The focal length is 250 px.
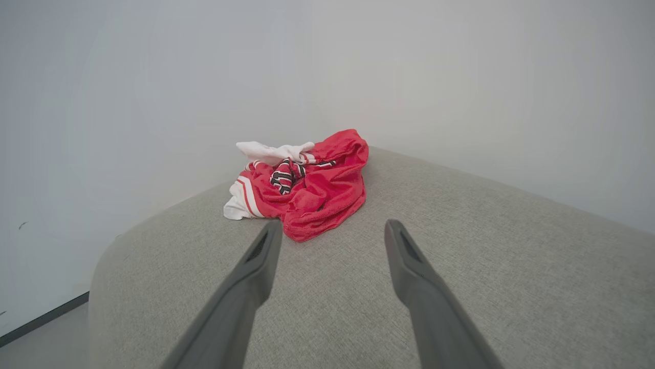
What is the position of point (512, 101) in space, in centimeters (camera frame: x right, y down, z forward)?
(28.6, -12.7, 37.9)

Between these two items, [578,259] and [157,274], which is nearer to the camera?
[578,259]

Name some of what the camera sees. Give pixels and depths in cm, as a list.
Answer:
- garment (307,185): 33.2 cm

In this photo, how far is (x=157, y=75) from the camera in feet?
2.31

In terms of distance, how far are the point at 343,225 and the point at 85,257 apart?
933mm

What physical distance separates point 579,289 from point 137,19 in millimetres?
956

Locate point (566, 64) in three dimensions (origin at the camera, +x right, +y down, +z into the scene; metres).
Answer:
(0.316, -0.157, 0.315)

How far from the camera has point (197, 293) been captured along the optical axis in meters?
0.26

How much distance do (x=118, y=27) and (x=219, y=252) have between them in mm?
694

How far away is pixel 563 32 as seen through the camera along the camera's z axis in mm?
304

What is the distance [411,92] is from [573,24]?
254 mm

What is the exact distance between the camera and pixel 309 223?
0.939ft

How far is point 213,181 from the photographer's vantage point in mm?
898

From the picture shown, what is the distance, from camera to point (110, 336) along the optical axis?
245mm

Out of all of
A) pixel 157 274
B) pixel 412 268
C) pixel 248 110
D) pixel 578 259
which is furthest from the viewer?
pixel 248 110

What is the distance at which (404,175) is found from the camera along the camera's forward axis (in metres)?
0.39

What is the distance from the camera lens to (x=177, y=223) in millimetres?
379

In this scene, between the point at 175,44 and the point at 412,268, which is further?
the point at 175,44
